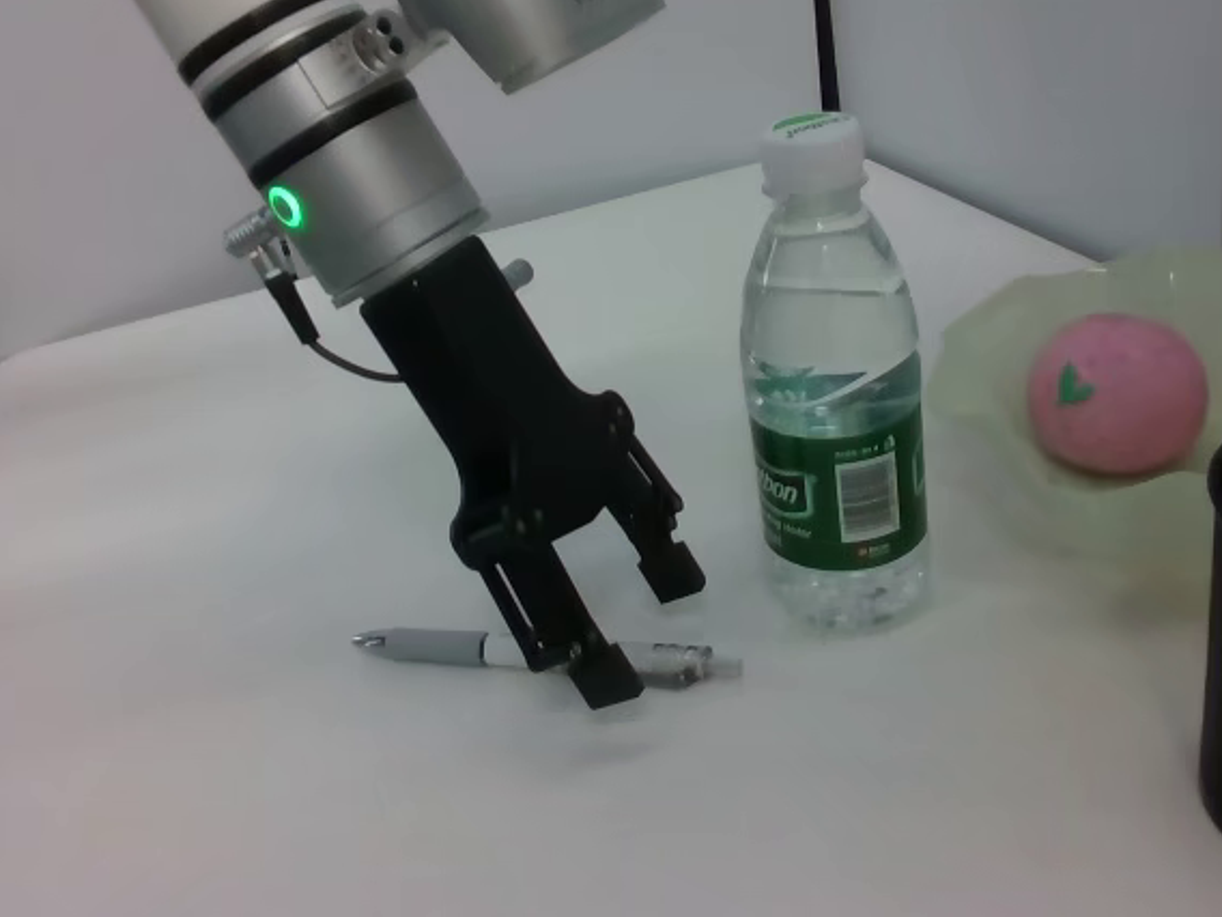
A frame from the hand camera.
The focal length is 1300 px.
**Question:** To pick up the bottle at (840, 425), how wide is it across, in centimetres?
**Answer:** 5.8cm

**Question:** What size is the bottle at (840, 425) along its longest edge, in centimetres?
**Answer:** 18.1cm

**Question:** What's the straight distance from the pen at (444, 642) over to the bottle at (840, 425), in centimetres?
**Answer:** 17.2cm

